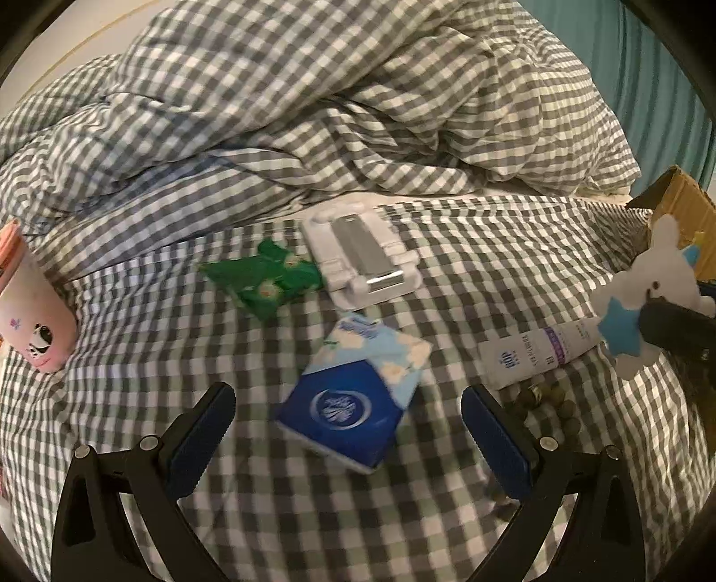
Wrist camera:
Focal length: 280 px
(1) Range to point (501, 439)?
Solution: I'd say 7.2 cm.
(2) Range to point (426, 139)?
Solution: I'd say 22.9 cm.
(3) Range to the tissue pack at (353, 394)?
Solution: I'd say 12.0 cm.
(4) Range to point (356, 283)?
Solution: I'd say 17.0 cm.
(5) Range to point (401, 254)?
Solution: I'd say 18.7 cm.
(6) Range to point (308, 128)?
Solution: I'd say 21.1 cm.
